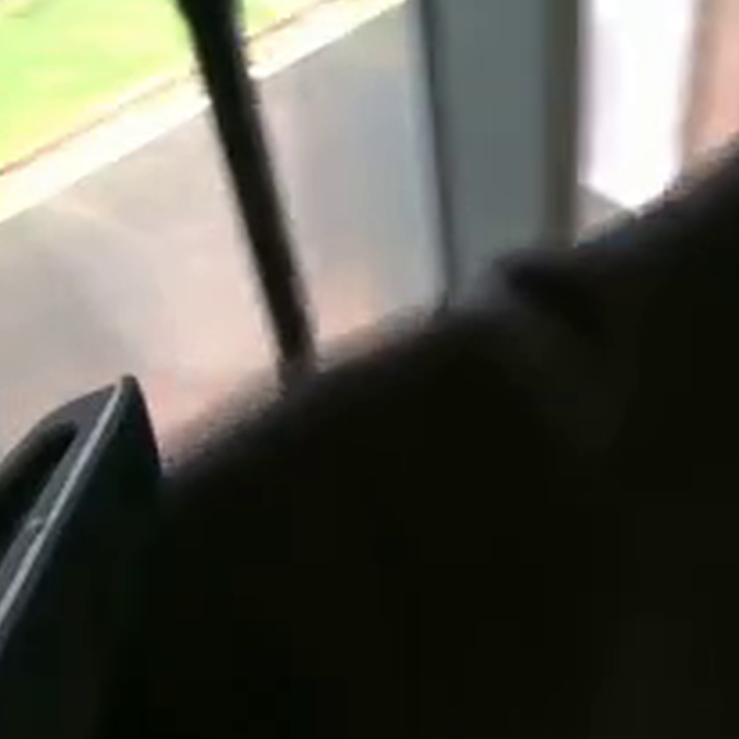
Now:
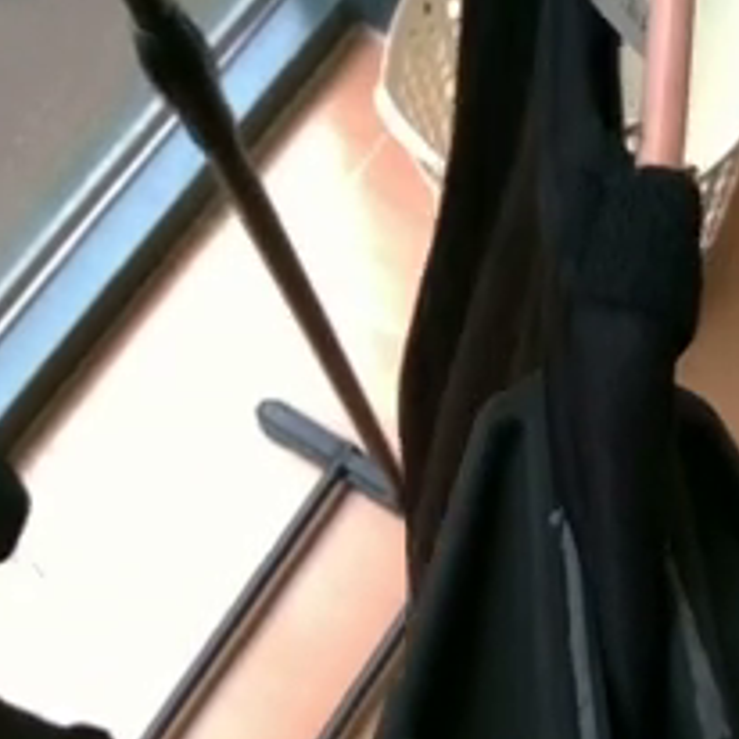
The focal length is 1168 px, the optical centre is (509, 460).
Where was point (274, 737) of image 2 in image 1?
out of view
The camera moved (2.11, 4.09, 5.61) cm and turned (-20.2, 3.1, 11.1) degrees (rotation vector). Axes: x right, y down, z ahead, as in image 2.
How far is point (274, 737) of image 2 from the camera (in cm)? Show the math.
Same point in image 1: out of view, so can't triangulate
Estimated depth ≈ 125.7 cm
